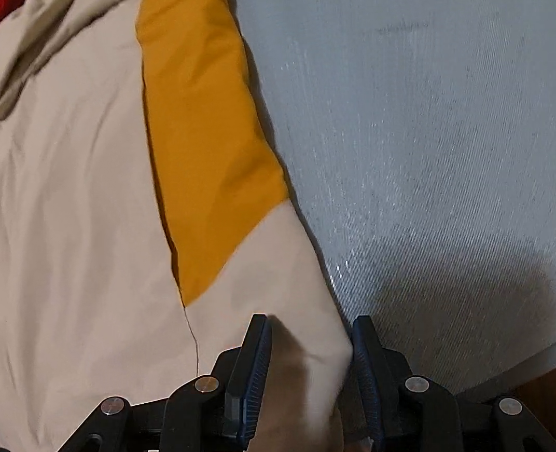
* **range to pixel (285, 9) (cm):** 19.2
* **range to pixel (226, 250) (cm):** 14.6
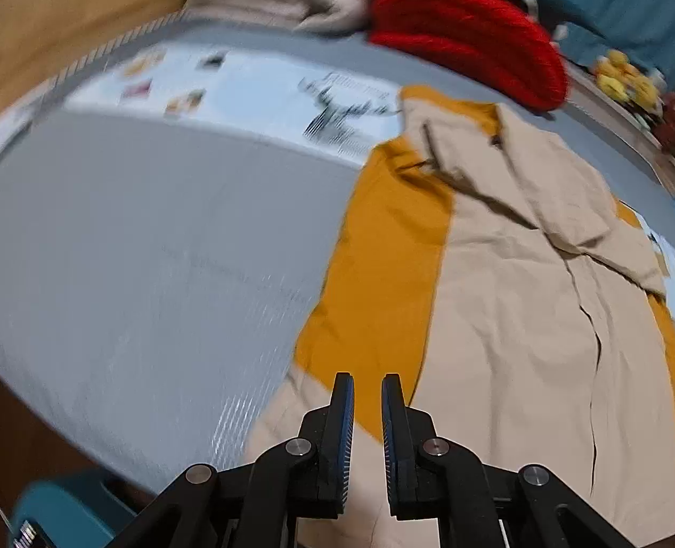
* **range to pixel (366, 376) (cm):** 23.3
* **range to pixel (361, 74) (cm):** 57.5
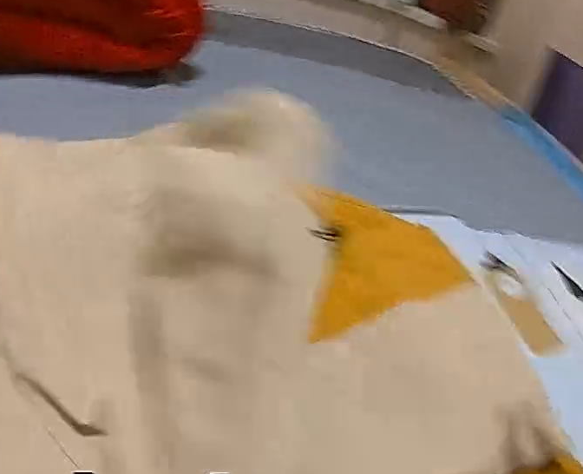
* **range to pixel (501, 141) (cm):** 103.4
* **range to pixel (457, 306) (cm):** 41.5
